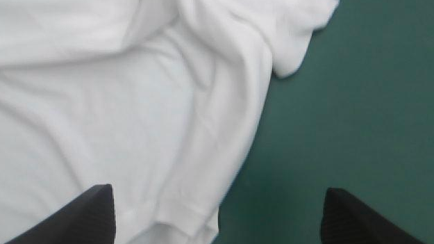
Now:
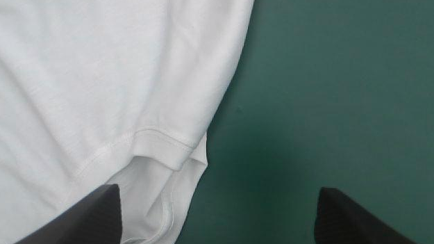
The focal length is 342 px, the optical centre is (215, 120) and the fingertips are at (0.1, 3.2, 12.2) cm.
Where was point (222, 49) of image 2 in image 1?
[237, 140]
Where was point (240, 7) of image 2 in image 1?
[253, 108]
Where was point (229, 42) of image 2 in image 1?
[243, 135]
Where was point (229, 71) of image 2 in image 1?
[242, 157]
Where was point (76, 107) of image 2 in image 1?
[109, 176]
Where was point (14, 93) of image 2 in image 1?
[57, 161]
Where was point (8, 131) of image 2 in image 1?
[50, 194]
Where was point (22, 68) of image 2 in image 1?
[67, 142]
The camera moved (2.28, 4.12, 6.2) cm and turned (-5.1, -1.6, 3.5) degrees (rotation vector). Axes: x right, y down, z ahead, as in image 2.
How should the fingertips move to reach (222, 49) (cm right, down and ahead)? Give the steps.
Match in image 1: (237, 140)
Lens distortion: small
Corrected for the turn = (237, 140) rotated by (5.1, 1.6, -3.5) degrees = (247, 108)
Shift in y = 108 − 49 = 59 px
Pixels from centre = 108 − 120 = -12 px
Depth = (focal length × move down − pixels from centre × move ahead) / shift = (342 × 4.12 − (-12) × 6.2) / 59 = (1409.04 − (-74.4)) / 59 = 1483.44 / 59 = 25.1 cm
Right of the camera = (x − centre x) × depth / focal length = (222 − 215) × 25.1 / 342 = 0.5 cm
Down from the camera = (y − centre y) × depth / focal length = (49 − 120) × 25.1 / 342 = -5.2 cm
Offset = (right, down, depth) − fingertips = (0.5, -5.2, 25.1) − (0.1, 3.2, 12.2) = (0.4, -8.4, 12.9) cm
Between the fingers? no
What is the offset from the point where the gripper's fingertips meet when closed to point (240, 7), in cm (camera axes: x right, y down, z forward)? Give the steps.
Match in image 1: (253, 108)
Lens distortion: small
Corrected for the turn = (253, 108) rotated by (5.1, 1.6, -3.5) degrees = (261, 75)
Shift in y = 75 − 7 = 68 px
Pixels from centre = 75 − 120 = -45 px
Depth = (focal length × move down − pixels from centre × move ahead) / shift = (342 × 4.12 − (-45) × 6.2) / 68 = (1409.04 − (-279)) / 68 = 1688.04 / 68 = 24.8 cm
Right of the camera = (x − centre x) × depth / focal length = (240 − 215) × 24.8 / 342 = 1.8 cm
Down from the camera = (y − centre y) × depth / focal length = (7 − 120) × 24.8 / 342 = -8.2 cm
Offset = (right, down, depth) − fingertips = (1.8, -8.2, 24.8) − (0.1, 3.2, 12.2) = (1.7, -11.4, 12.6) cm
Between the fingers? no
